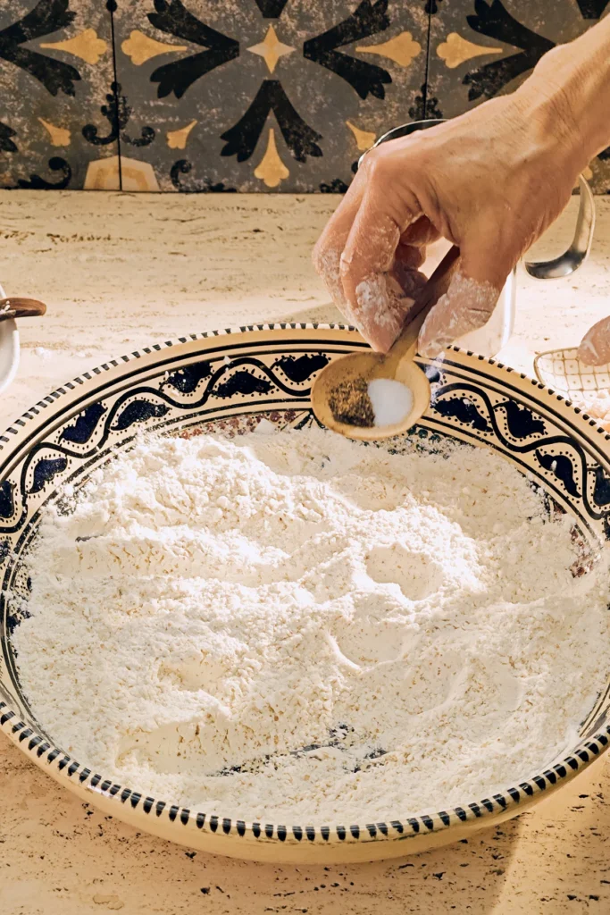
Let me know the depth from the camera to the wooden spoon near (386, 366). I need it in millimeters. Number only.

708

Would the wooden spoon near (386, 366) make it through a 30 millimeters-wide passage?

No

